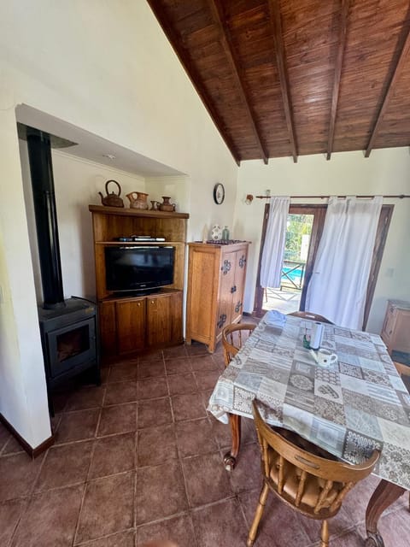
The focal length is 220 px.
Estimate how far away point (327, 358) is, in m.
1.48
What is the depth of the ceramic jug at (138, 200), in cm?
246.3
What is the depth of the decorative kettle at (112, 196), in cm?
227.9
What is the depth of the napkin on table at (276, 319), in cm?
216.0
